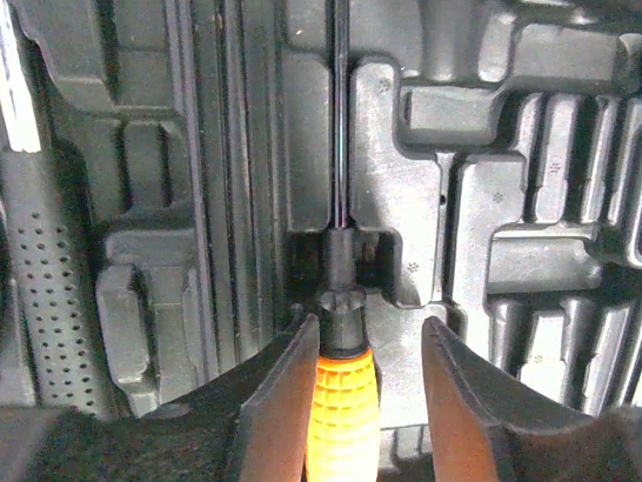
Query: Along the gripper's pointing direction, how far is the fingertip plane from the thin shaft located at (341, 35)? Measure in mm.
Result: Looks like 52 mm.
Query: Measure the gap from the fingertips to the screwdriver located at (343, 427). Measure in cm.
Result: My estimate: 3.6 cm.
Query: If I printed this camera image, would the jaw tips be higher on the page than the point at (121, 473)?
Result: Yes.
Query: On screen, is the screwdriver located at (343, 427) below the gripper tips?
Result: Yes.
